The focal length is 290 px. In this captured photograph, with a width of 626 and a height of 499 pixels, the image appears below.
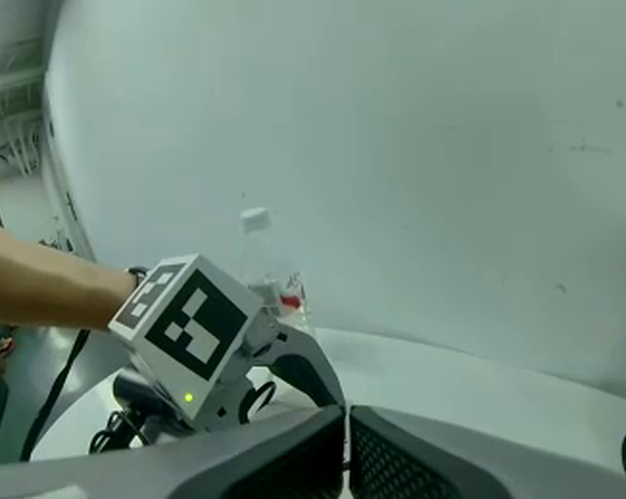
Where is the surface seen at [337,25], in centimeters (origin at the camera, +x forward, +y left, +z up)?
(29.3, -2.1, 25.9)

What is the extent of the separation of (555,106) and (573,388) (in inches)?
12.08

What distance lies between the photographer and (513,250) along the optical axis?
0.851 ft

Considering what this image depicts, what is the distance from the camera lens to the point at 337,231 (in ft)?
1.346

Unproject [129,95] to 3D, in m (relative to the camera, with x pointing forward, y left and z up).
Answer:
(0.727, 0.528, 0.439)

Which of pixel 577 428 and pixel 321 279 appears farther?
pixel 321 279

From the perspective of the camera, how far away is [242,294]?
192 mm

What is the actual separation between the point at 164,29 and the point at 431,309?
735mm

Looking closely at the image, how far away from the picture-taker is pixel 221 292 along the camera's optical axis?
0.591ft

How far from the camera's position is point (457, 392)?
0.287 metres

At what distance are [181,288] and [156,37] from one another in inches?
26.51

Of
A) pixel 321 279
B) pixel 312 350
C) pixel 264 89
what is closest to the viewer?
pixel 312 350

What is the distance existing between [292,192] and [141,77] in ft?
1.899

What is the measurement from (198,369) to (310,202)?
302mm

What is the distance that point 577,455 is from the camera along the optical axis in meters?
0.169

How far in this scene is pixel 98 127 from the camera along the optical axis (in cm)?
103.0

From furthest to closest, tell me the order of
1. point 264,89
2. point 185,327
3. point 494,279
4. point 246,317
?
point 264,89, point 494,279, point 246,317, point 185,327

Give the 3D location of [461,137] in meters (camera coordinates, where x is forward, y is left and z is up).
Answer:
(0.257, -0.144, 0.114)

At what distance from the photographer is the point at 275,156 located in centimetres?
43.5

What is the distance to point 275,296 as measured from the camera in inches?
12.72

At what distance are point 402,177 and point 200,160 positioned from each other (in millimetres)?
434

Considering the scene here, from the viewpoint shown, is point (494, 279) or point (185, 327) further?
point (494, 279)

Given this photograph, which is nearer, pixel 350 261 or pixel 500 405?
pixel 500 405
